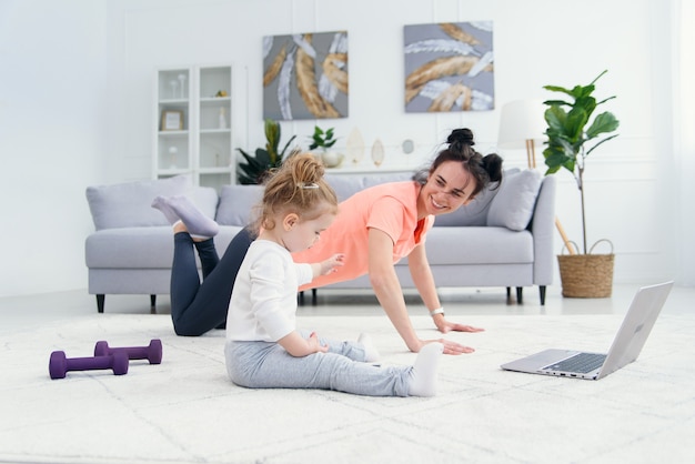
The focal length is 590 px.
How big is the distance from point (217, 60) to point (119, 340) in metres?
4.09

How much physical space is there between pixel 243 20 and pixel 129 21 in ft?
3.92

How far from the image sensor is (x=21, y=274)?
4605mm

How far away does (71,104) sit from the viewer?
5250 millimetres

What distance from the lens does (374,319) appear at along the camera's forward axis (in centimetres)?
271

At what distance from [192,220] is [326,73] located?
3.56m

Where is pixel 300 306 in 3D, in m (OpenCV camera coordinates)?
(-0.28, 0.45, 3.54)

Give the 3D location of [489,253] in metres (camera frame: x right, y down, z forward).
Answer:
(0.80, 0.12, 3.36)

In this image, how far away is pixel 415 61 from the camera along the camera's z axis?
5336 millimetres

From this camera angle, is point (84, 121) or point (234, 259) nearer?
point (234, 259)

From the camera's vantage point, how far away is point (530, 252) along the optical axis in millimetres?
3363

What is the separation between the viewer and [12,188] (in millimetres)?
4520

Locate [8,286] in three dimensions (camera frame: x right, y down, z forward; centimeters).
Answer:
(-257, 42, 447)

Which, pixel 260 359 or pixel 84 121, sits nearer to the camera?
pixel 260 359

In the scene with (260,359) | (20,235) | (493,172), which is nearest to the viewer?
(260,359)

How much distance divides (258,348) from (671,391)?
888 mm

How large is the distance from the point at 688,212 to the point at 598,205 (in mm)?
697

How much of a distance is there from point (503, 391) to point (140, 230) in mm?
2697

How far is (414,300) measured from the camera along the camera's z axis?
3865 millimetres

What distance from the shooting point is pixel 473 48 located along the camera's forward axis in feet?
17.3

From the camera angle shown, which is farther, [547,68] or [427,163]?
[547,68]

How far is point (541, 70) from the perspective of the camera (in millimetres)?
5211

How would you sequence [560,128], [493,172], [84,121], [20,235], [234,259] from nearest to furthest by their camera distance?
[493,172] → [234,259] → [560,128] → [20,235] → [84,121]
